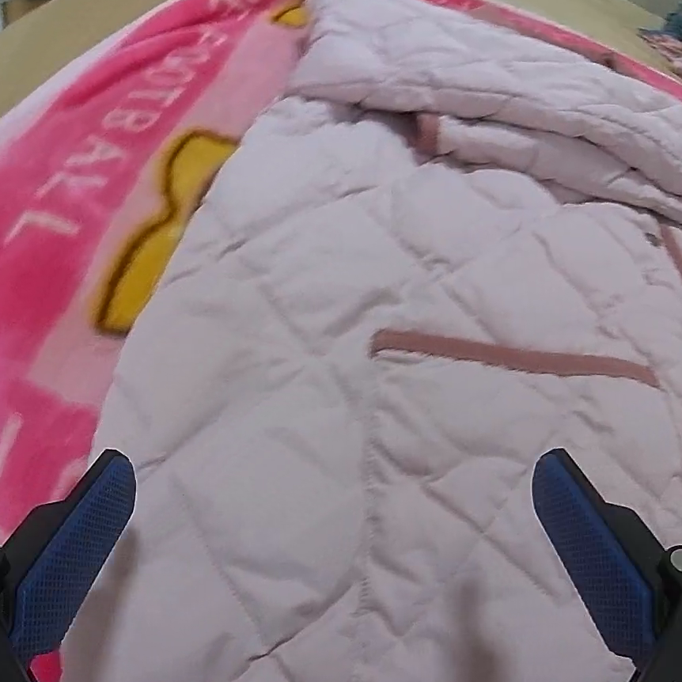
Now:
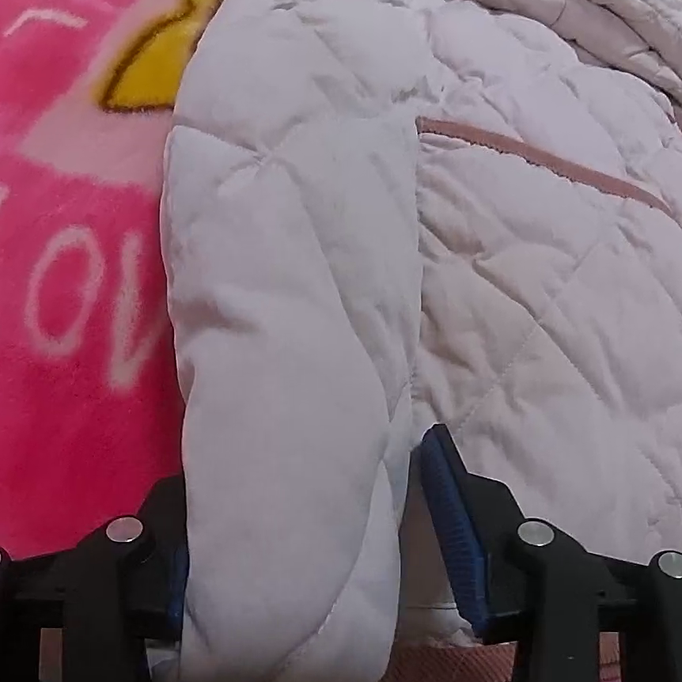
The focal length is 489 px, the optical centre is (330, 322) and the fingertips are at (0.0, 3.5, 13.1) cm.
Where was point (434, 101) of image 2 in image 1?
[396, 303]
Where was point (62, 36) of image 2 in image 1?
[58, 245]
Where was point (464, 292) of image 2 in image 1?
[414, 514]
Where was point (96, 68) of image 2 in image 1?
[91, 281]
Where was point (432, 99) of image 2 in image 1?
[393, 301]
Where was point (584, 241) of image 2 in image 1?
[535, 443]
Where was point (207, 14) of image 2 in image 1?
[186, 218]
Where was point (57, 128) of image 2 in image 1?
[59, 351]
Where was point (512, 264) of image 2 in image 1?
[459, 483]
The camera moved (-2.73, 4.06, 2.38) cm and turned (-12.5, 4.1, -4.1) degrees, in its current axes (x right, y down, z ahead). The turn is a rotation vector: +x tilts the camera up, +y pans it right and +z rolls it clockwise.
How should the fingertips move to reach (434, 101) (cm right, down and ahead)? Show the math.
In image 1: (396, 303)
Lens distortion: too large to triangulate
Depth ≈ 18.0 cm
Right of the camera ≈ 4.2 cm
Down from the camera ≈ -8.9 cm
From the fingertips = (right, down, depth) - fingertips = (4.2, -8.9, 18.0) - (0.0, 3.5, 13.1) = (4.2, -12.4, 4.9) cm
Between the fingers? no
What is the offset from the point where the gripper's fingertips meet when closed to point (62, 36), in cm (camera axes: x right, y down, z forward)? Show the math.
In image 1: (58, 245)
Lens distortion: too large to triangulate
Depth ≈ 18.5 cm
Right of the camera ≈ -13.3 cm
Down from the camera ≈ -14.2 cm
From the fingertips = (right, down, depth) - fingertips = (-13.3, -14.2, 18.5) - (0.0, 3.5, 13.1) = (-13.3, -17.7, 5.4) cm
Between the fingers? no
